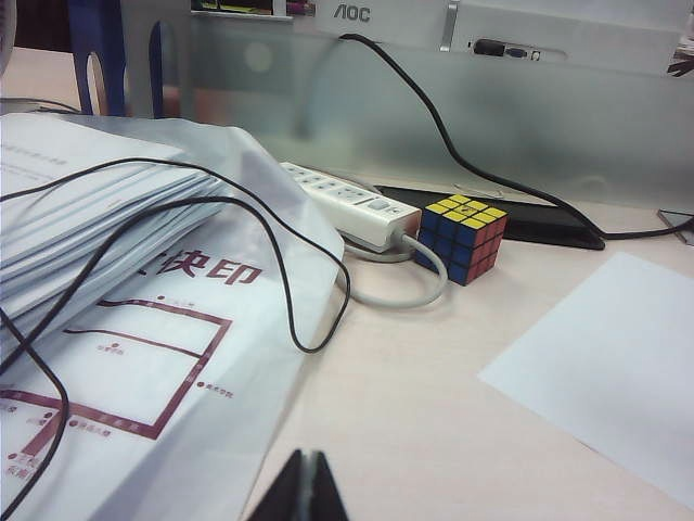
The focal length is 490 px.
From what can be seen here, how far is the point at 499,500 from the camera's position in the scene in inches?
10.34

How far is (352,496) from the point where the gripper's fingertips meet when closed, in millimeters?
182

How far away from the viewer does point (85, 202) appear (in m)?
0.330

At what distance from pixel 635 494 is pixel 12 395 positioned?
0.338m

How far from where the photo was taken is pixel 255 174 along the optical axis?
0.463 metres

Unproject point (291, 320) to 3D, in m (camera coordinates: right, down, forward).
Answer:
(-0.044, 0.040, 0.332)

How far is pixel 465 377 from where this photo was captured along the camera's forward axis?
342mm

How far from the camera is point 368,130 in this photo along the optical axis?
2.114 feet

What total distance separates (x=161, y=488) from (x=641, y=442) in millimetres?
279

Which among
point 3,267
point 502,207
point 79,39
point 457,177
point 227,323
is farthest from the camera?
point 457,177

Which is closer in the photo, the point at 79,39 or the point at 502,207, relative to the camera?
the point at 79,39

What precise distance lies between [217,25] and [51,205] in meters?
0.369

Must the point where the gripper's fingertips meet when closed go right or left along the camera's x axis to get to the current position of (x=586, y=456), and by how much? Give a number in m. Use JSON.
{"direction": "right", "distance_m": 0.146}

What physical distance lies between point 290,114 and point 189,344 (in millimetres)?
417

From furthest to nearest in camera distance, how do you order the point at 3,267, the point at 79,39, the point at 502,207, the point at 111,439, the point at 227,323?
the point at 502,207 → the point at 79,39 → the point at 227,323 → the point at 3,267 → the point at 111,439

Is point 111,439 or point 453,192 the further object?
point 453,192

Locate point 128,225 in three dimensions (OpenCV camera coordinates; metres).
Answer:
(-0.154, -0.025, 0.335)

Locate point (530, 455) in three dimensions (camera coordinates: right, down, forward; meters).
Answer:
(0.102, 0.113, 0.290)

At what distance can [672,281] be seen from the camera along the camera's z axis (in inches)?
19.25

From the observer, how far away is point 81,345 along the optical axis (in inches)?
11.42

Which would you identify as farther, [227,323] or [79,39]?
[79,39]

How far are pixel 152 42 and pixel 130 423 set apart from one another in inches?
16.92

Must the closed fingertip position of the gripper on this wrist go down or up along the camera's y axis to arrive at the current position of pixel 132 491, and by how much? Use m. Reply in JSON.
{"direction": "down", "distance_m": 0.068}

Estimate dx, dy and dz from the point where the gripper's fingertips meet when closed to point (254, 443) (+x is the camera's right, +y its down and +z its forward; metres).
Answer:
(-0.047, 0.062, 0.177)

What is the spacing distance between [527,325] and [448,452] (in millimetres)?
157

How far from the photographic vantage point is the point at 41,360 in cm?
26.9

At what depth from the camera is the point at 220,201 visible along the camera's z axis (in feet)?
1.309
